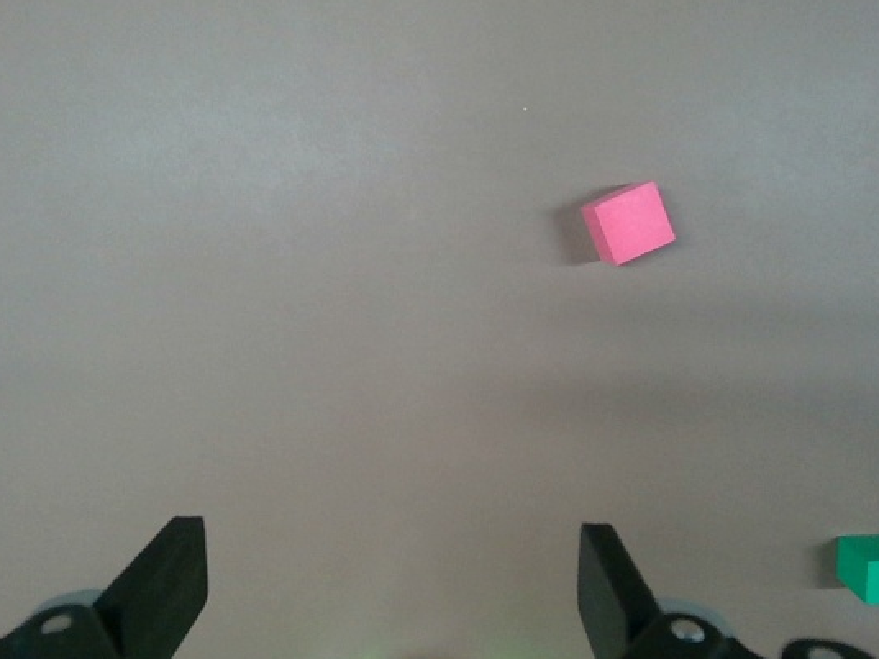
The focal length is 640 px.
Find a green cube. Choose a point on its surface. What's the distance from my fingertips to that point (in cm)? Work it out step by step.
Where the fingertips would meet: pixel (393, 558), depth ≈ 16.4 cm
Green cube: pixel (874, 566), depth ≈ 64.3 cm
Ahead = object depth - fingertip depth = 64.3 - 16.4 = 47.9 cm
Right of the fingertips ≈ 46.2 cm
Down from the fingertips ≈ 19.1 cm
Total distance = √(ahead² + right² + down²) = √(47.9² + 46.2² + 19.1²) = 69.2 cm
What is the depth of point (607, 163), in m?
0.629
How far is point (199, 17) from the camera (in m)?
0.615
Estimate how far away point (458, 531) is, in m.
0.701
